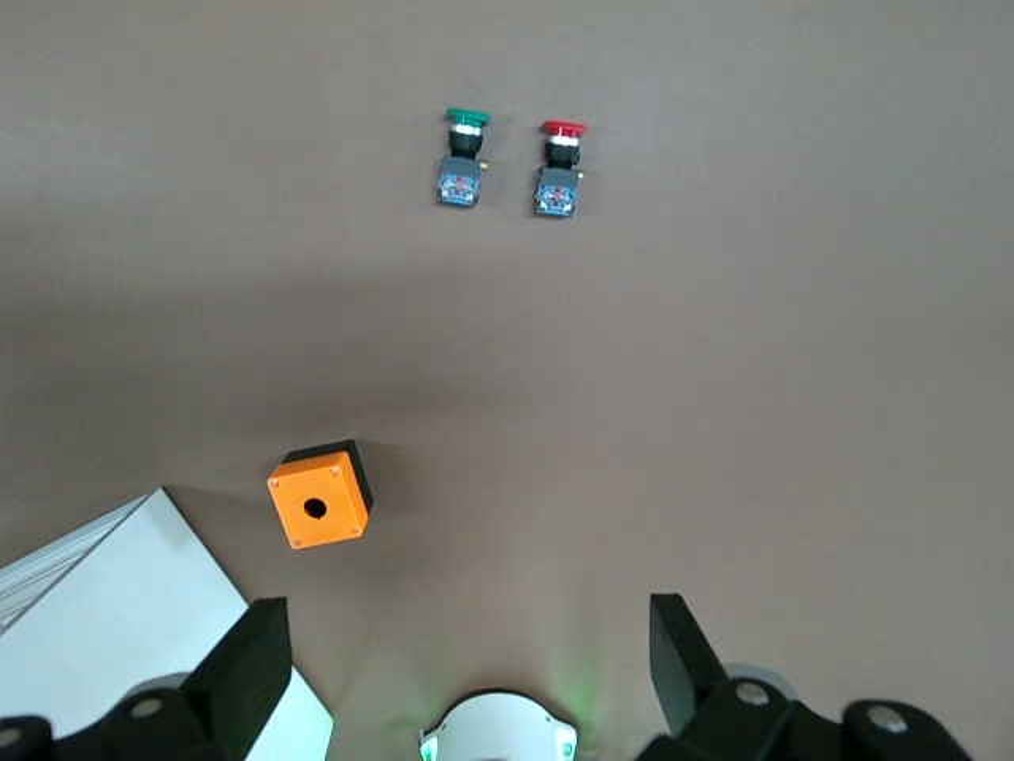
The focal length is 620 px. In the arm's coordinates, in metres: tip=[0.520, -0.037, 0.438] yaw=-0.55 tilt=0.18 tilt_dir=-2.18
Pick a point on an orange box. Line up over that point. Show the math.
Orange box: at (319, 487)
Spot straight below the gripper: (499, 310)
Offset right in the picture ≈ -0.171 m
Offset up in the picture ≈ -0.155 m
Picture right, in the arm's axes = (cos(yaw), sin(yaw)) = (cos(-0.55), sin(-0.55)) = (0.853, -0.523)
Picture up, in the arm's axes = (-sin(yaw), cos(yaw)) = (0.523, 0.853)
Move = offset right * picture right + offset up * picture up = -0.171 * (0.853, -0.523) + (-0.155) * (0.523, 0.853) = (-0.227, -0.043) m
Goal = tip + move = (0.520, -0.037) + (-0.227, -0.043) = (0.293, -0.080) m
Length of the move = sqrt((-0.227)^2 + (-0.043)^2) = 0.231 m
Lined up before the move (within 0.02 m)? 0.231 >= 0.02, so no
